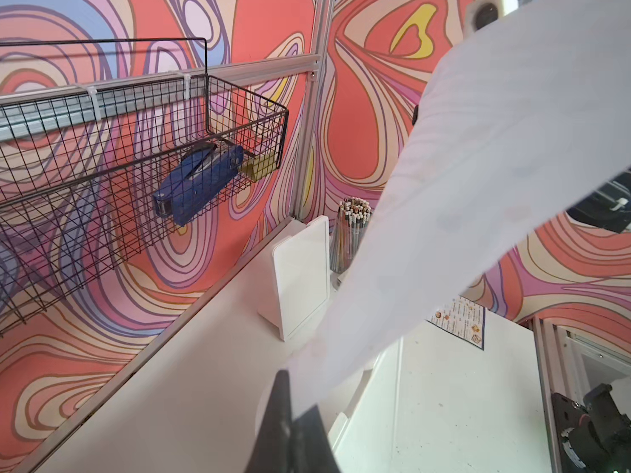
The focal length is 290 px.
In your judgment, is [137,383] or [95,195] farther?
[137,383]

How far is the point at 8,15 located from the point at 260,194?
56.7 centimetres

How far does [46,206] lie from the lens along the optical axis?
0.324m

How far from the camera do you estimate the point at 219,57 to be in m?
0.483

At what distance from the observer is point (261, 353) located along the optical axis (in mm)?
594

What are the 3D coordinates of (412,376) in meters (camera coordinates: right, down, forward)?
(0.196, 0.270, 0.622)

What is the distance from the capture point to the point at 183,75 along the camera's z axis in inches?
14.88

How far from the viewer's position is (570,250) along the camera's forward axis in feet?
2.325

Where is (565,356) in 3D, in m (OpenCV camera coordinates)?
(0.581, 0.263, 0.743)

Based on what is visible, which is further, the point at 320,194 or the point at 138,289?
the point at 320,194

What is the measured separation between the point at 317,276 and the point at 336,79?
483 millimetres

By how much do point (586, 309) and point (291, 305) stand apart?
715mm

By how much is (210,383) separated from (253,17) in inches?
25.71

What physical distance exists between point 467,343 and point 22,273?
2.758ft

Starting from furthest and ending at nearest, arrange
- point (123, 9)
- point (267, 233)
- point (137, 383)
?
point (267, 233), point (137, 383), point (123, 9)

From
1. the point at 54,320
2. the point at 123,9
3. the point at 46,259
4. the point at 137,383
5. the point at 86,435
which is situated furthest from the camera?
the point at 137,383

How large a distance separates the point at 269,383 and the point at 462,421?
0.368m

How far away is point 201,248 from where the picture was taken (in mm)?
636

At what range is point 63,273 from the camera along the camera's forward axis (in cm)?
37.4

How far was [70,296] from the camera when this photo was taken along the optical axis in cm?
39.4

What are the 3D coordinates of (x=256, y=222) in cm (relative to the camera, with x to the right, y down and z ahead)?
(-17.6, -4.0, 82.0)

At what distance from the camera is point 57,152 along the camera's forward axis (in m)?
0.312

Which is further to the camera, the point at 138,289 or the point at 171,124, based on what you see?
the point at 138,289
